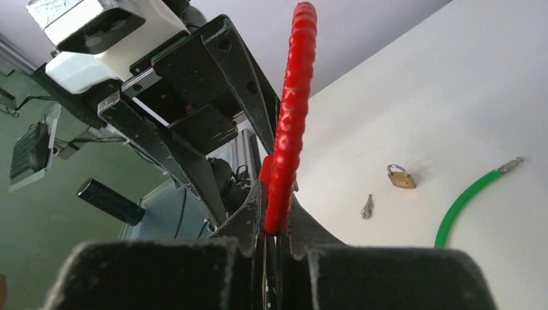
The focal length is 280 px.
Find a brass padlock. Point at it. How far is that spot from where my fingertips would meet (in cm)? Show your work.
Where the fingertips would meet: pixel (273, 186), depth ≈ 14.9 cm
Brass padlock: pixel (402, 180), depth ≈ 45.1 cm
Ahead = object depth - fingertip depth = 45.1 - 14.9 = 30.2 cm
Right of the fingertips ≈ 20.6 cm
Down from the fingertips ≈ 2.5 cm
Total distance = sqrt(ahead^2 + right^2 + down^2) = sqrt(30.2^2 + 20.6^2 + 2.5^2) = 36.6 cm
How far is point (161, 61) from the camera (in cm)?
18.2
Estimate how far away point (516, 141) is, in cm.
40.4
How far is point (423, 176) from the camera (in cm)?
45.7
